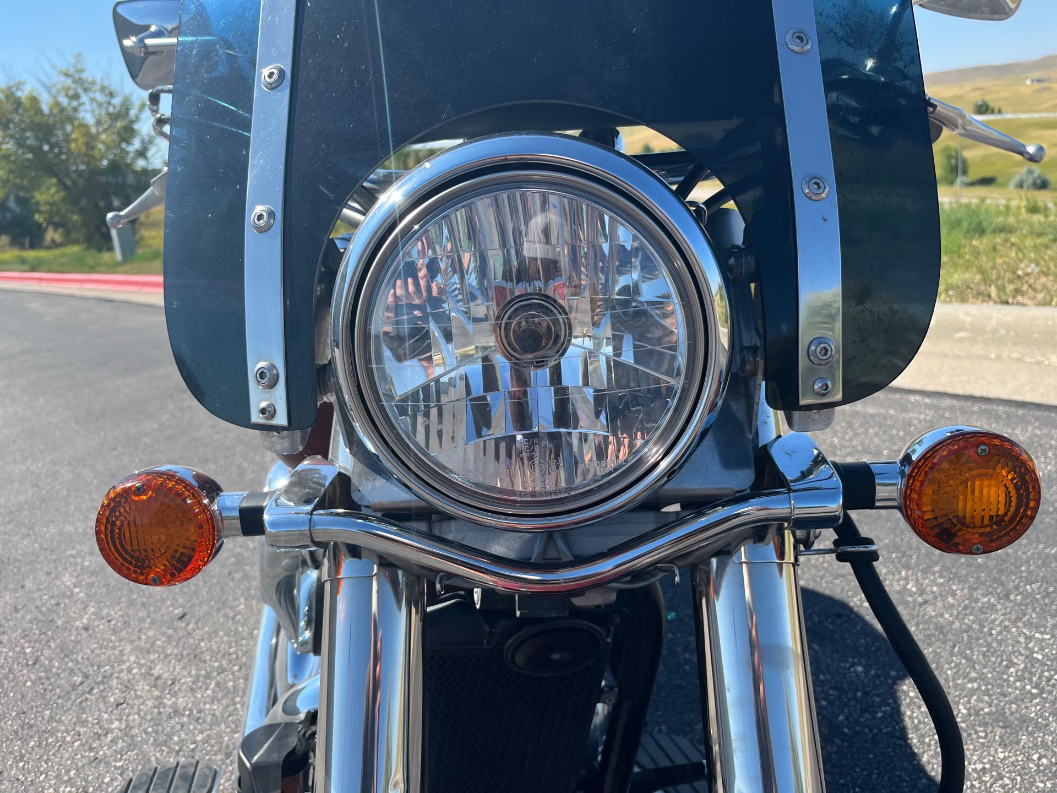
How far away does the chrome headlight ring located at (546, 178) sit from the point where this was shot?
=> 24.0 inches
Along the viewing direction, how far away is the chrome turn signal housing located at (968, 489)?
=> 26.1 inches
Is the camera more than 10 inches away from the surface at (208, 368)?
=> Yep
Please estimate how far the chrome headlight ring located at (546, 178) lies from the chrome turn signal housing located at (968, 489).
=> 11.3 inches
Distance of the surface at (878, 365) from the lens?
=> 26.9 inches
